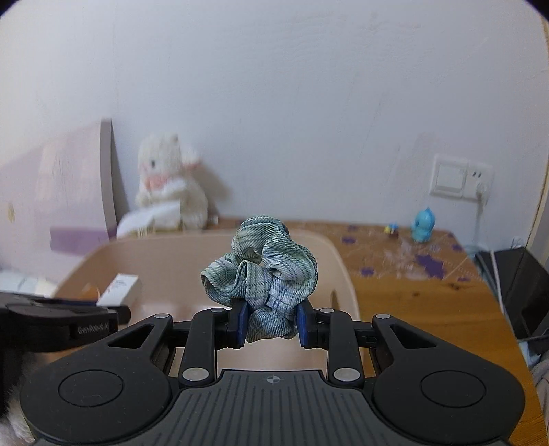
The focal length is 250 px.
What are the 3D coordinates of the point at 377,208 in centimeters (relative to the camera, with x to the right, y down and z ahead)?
(23.4, -7.3, 53.3)

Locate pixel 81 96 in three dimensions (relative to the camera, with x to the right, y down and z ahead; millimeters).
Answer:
(-553, -418, 494)

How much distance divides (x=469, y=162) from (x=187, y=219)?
627 mm

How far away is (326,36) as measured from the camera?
0.370 m

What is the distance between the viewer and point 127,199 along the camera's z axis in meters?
0.636

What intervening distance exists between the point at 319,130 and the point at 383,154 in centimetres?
14.1

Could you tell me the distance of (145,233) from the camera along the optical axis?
0.403 m

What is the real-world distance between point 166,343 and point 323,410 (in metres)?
0.057

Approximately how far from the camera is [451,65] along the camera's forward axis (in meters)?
0.334

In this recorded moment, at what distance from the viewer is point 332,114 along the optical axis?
1.489ft

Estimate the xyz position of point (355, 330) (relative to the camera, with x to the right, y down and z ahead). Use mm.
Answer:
(31, 33, 88)

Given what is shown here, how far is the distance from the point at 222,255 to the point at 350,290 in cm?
16.4

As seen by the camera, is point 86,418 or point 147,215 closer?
point 86,418

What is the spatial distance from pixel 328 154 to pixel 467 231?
40.4 centimetres

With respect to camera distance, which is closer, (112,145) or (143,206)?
(143,206)

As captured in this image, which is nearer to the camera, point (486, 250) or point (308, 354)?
point (308, 354)

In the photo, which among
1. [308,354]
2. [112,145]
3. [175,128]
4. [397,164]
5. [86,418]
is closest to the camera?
[86,418]

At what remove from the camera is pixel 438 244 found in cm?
46.7

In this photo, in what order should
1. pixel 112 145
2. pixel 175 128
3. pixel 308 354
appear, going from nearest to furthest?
pixel 308 354 < pixel 175 128 < pixel 112 145

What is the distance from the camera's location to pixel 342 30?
35.6 centimetres

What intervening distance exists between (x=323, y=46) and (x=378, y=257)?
0.422 meters

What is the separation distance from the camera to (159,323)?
8.2 centimetres

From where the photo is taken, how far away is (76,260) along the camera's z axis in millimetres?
648
